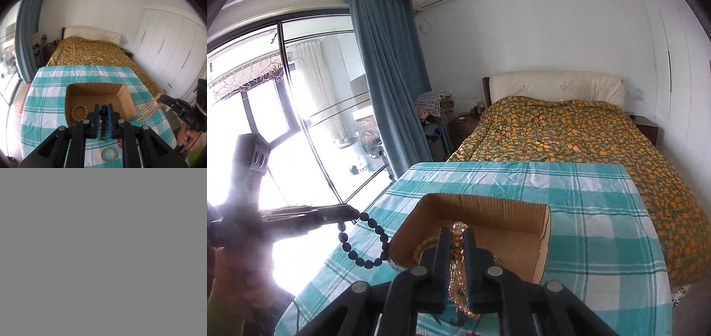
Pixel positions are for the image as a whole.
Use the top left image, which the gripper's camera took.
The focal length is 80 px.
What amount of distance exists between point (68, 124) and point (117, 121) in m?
0.232

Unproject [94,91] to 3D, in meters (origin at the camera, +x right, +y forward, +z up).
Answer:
(-0.042, 0.419, -0.029)

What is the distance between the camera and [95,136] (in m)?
0.067

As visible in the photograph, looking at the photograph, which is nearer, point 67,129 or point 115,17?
point 67,129

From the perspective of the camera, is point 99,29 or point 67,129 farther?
point 99,29

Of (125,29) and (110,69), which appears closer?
(110,69)

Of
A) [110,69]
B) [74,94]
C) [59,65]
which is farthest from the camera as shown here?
[110,69]

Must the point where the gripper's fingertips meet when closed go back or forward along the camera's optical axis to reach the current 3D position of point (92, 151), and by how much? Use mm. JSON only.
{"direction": "forward", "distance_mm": 105}

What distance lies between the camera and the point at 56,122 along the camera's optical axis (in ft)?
0.935

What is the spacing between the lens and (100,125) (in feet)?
0.366

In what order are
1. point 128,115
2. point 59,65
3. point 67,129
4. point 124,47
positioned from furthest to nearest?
point 124,47 → point 59,65 → point 128,115 → point 67,129

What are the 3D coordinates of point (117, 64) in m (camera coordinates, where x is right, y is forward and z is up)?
(0.285, 1.465, 0.404)

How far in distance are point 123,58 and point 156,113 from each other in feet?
5.252

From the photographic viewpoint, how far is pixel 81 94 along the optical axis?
1.364 ft

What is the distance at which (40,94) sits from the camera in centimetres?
35.3

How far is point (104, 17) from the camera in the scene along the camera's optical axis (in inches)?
65.57

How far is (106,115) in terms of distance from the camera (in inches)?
4.49

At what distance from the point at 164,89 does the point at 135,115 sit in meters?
1.912

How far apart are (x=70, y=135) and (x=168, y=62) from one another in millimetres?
2211

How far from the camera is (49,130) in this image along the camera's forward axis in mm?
245

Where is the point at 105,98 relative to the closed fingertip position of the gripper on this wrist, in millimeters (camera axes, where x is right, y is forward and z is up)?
(14, 314, -38)

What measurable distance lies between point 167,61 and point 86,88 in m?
2.066

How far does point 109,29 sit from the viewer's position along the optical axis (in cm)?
198.5

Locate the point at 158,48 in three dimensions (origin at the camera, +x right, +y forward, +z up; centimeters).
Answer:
(150.9, 161.6, 101.7)

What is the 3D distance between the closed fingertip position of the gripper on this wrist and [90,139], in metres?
0.241

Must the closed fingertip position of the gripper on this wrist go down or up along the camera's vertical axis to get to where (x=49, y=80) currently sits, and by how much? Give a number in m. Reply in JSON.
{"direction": "up", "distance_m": 0.067}

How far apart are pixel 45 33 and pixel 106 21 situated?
180.9 centimetres
